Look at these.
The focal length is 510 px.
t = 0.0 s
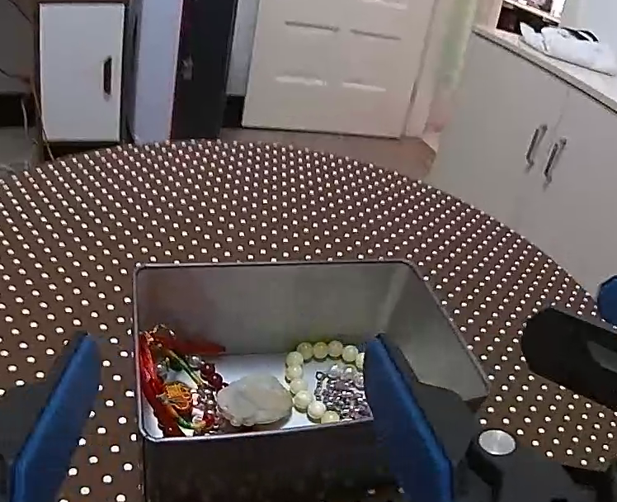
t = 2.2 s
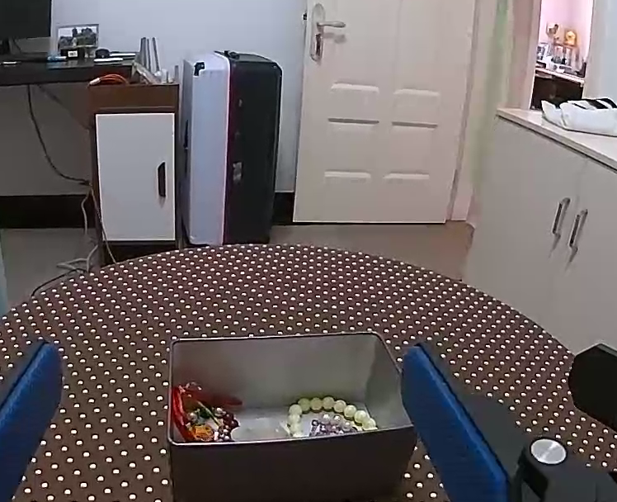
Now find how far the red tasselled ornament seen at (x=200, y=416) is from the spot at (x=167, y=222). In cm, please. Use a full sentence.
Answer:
The distance from the spot at (x=167, y=222) to the red tasselled ornament seen at (x=200, y=416) is 148.2 cm.
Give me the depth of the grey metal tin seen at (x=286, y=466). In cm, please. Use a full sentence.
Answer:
Looking through the camera, the grey metal tin seen at (x=286, y=466) is about 26.4 cm away.
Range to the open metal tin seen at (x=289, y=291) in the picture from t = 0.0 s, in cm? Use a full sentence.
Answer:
The open metal tin seen at (x=289, y=291) in the picture from t = 0.0 s is at a depth of 25.7 cm.
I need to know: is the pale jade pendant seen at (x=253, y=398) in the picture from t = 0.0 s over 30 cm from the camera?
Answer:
No.
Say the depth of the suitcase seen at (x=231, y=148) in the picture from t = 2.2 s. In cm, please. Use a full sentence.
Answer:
From the lens, the suitcase seen at (x=231, y=148) in the picture from t = 2.2 s is about 183.6 cm away.
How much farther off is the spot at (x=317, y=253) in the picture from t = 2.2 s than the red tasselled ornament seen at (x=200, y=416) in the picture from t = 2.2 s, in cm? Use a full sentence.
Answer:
The front-to-back separation from the red tasselled ornament seen at (x=200, y=416) in the picture from t = 2.2 s back to the spot at (x=317, y=253) in the picture from t = 2.2 s is 26.1 cm.
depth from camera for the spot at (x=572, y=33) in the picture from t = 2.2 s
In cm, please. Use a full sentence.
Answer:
From the lens, the spot at (x=572, y=33) in the picture from t = 2.2 s is about 414.7 cm away.
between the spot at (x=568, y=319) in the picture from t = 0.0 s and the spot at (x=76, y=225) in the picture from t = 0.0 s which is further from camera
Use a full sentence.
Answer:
Comparing how far the spot at (x=568, y=319) in the picture from t = 0.0 s and the spot at (x=76, y=225) in the picture from t = 0.0 s are from the camera, the farther is the spot at (x=76, y=225) in the picture from t = 0.0 s.
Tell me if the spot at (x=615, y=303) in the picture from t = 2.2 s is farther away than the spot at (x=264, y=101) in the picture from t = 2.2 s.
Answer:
No.
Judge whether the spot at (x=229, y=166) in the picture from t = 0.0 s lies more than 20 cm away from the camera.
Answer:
Yes.
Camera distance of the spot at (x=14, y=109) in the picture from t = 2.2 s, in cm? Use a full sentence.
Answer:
The depth of the spot at (x=14, y=109) in the picture from t = 2.2 s is 195.4 cm.
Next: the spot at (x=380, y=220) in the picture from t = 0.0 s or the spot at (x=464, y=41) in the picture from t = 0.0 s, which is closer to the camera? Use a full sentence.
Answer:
When the spot at (x=380, y=220) in the picture from t = 0.0 s and the spot at (x=464, y=41) in the picture from t = 0.0 s are compared by distance to the camera, the closer is the spot at (x=380, y=220) in the picture from t = 0.0 s.
